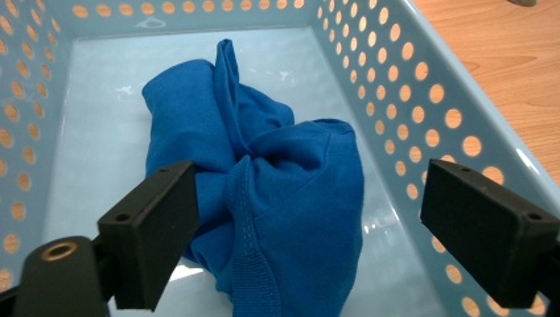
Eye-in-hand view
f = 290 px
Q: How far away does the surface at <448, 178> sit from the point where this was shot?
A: Roughly 87mm.
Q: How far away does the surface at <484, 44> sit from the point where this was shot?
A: Roughly 284mm.
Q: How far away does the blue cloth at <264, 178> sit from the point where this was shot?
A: Roughly 97mm.
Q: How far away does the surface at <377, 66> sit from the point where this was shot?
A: Roughly 176mm.
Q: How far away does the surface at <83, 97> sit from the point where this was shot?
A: Roughly 190mm.
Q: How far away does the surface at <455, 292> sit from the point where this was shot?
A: Roughly 139mm.
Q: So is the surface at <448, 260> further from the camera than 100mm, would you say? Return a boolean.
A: True
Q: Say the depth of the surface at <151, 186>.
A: Roughly 74mm.
